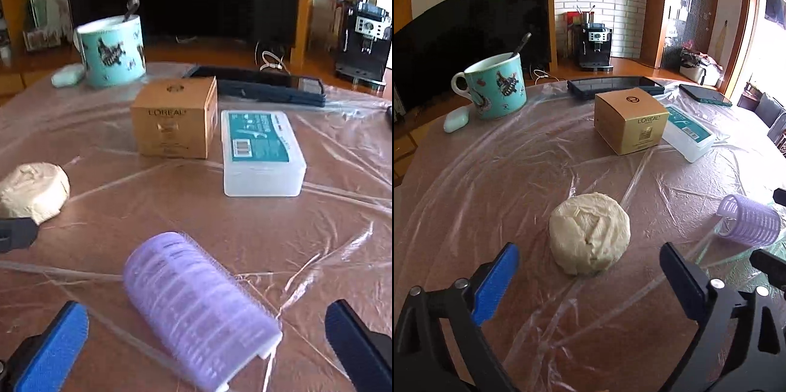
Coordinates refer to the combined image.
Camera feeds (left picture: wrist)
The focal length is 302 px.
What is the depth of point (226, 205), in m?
0.197
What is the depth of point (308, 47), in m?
1.324
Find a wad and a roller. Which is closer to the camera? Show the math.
Wad: pixel (33, 190), depth ≈ 17.6 cm
Roller: pixel (196, 310), depth ≈ 11.4 cm
Compare the depths: 11.4 < 17.6
Closer to the camera: roller
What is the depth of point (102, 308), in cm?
14.8
